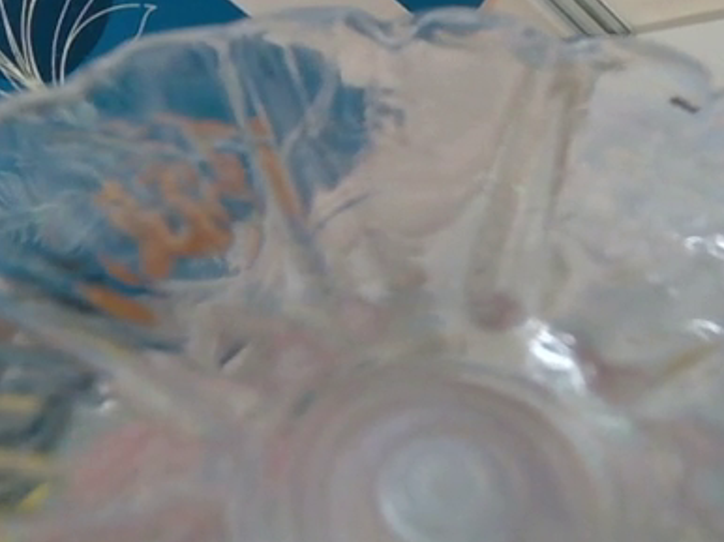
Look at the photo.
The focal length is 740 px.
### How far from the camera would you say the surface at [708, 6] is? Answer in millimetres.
It's about 666 millimetres away.

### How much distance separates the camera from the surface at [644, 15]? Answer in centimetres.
74.1 centimetres, roughly.

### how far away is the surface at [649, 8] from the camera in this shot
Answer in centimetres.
The camera is 72.6 centimetres from the surface at [649, 8].

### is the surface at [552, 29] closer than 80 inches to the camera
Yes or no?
yes

